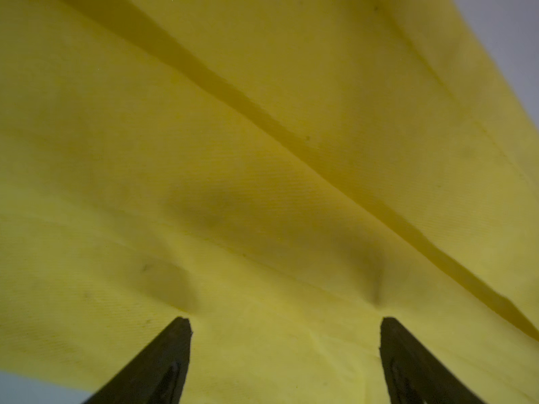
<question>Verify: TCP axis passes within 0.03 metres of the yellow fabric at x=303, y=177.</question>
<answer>no</answer>
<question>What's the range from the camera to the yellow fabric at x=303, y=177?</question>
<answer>0.094 metres</answer>
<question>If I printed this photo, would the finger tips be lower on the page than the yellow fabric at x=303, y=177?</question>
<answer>yes</answer>
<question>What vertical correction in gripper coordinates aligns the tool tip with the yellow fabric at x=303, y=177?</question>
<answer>up 0.054 metres</answer>
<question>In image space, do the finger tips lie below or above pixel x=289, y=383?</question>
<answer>above</answer>
